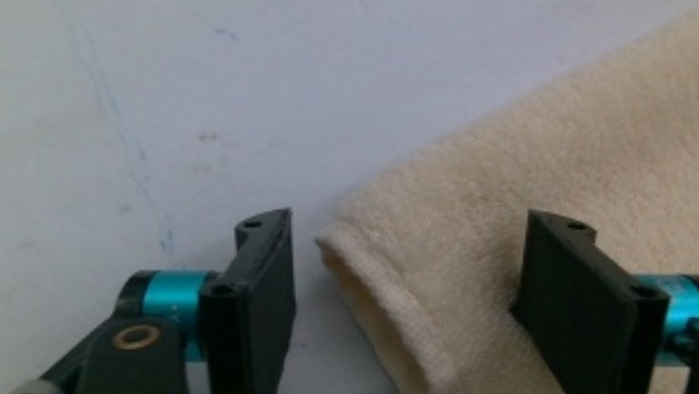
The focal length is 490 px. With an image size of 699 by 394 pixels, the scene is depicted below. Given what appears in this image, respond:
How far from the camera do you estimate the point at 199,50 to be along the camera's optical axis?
13.6cm

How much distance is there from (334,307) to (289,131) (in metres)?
0.051

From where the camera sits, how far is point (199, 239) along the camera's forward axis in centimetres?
11.1

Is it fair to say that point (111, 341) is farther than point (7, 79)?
No

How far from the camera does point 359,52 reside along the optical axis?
0.141 m

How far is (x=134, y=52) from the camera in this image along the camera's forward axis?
13.4 cm

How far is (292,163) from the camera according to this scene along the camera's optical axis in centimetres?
12.2

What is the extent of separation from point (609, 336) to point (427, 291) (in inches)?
1.26

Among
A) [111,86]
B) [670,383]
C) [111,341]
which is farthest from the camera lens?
[111,86]

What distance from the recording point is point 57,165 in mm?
117

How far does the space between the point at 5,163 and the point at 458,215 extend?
0.105 m

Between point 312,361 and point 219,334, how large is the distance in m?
0.038

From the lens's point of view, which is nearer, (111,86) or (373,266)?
(373,266)

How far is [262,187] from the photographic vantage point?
0.389 ft

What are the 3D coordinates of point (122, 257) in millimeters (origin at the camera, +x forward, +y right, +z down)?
(108, -50, 13)

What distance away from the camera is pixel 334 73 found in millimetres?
136

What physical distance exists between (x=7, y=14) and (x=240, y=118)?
72mm

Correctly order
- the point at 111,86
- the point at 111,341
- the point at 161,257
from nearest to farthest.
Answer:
the point at 111,341 < the point at 161,257 < the point at 111,86

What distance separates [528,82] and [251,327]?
0.110 metres

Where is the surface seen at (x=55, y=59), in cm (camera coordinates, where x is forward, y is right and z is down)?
(13.1, -7.7, -3.6)

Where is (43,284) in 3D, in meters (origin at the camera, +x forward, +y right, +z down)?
(0.104, -0.065, 0.019)

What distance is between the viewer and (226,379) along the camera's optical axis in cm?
6.8

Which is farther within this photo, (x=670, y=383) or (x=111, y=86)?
(x=111, y=86)
